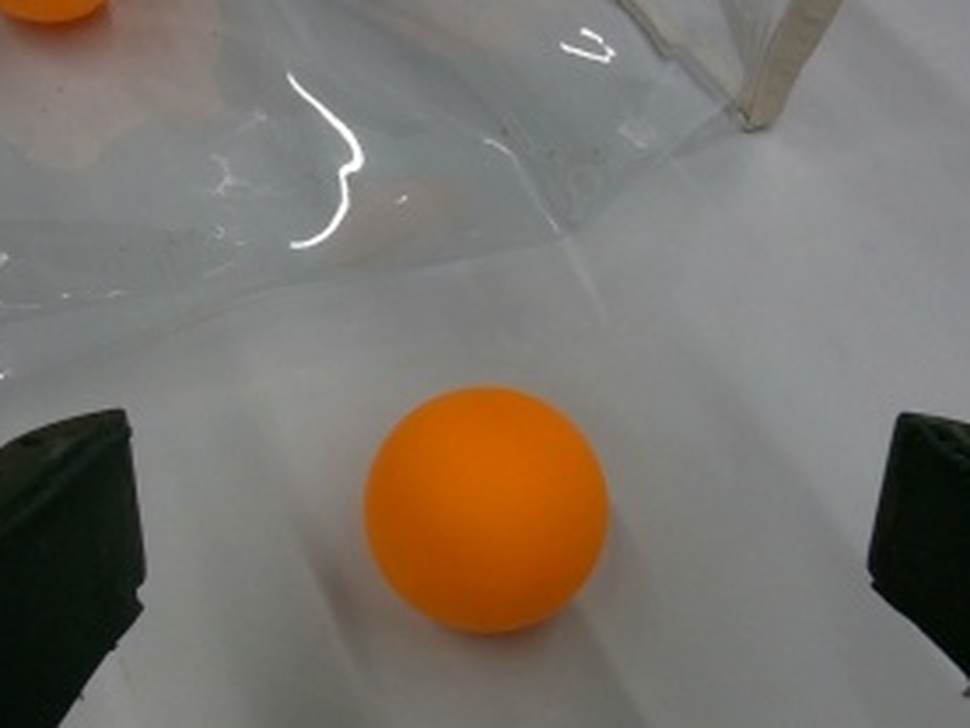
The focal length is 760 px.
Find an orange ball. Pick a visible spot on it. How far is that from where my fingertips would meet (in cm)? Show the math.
Where the fingertips would meet: at (499, 435), depth ~ 11.2 cm
Orange ball: at (488, 509), depth ~ 11.2 cm
Ahead = object depth - fingertip depth = 11.2 - 11.2 = 0.0 cm
Right of the fingertips ~ -0.2 cm
Down from the fingertips ~ 1.1 cm
Straight-line distance = sqrt(ahead**2 + right**2 + down**2) = sqrt(0.0**2 + (-0.2)**2 + 1.1**2) = 1.1 cm
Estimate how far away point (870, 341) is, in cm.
17.4
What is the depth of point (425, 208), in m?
0.177
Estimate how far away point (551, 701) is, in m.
0.130
